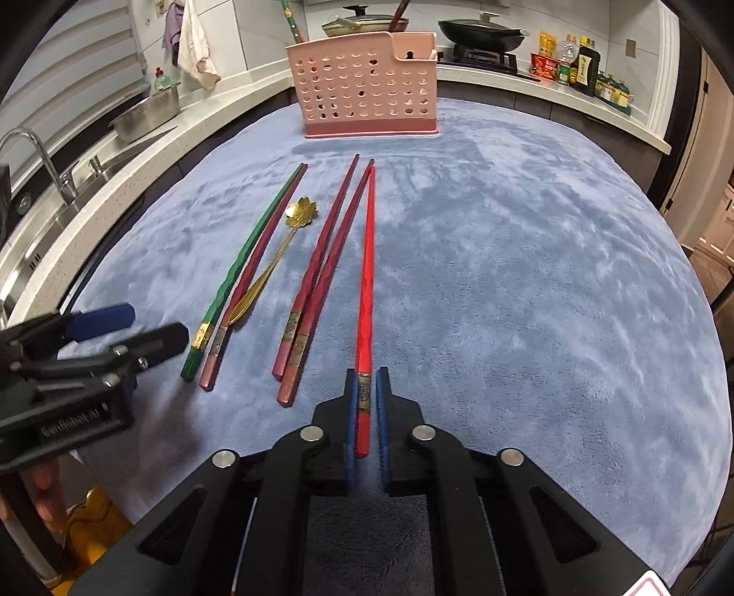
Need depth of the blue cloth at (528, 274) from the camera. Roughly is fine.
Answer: around 161 millimeters
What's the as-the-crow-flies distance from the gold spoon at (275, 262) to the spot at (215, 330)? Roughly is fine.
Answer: around 63 millimeters
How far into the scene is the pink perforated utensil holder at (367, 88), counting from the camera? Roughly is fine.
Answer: around 271 millimeters
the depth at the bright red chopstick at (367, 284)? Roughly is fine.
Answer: around 167 millimeters
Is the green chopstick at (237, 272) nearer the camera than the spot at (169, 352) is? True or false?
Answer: false
